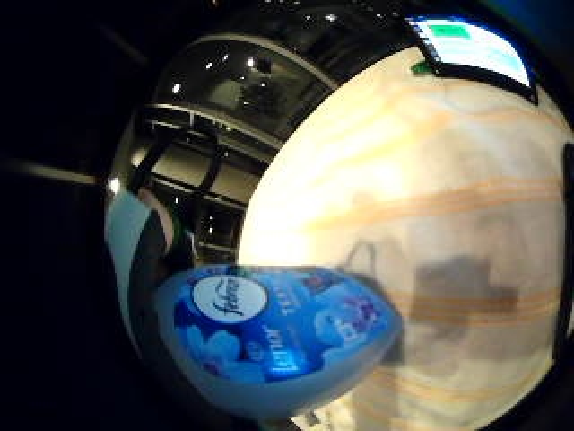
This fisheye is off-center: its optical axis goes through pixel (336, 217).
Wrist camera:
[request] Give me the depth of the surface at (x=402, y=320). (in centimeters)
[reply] Roughly 7.6 cm from the viewpoint.
